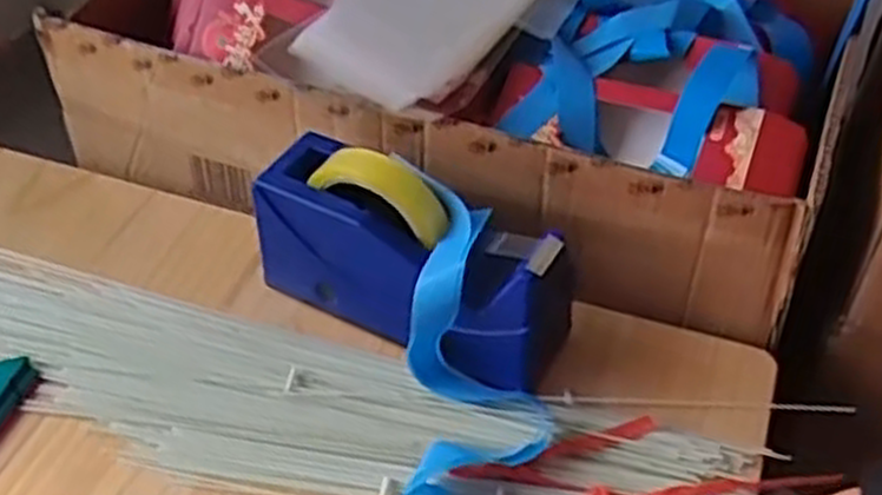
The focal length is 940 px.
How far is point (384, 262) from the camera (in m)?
0.551
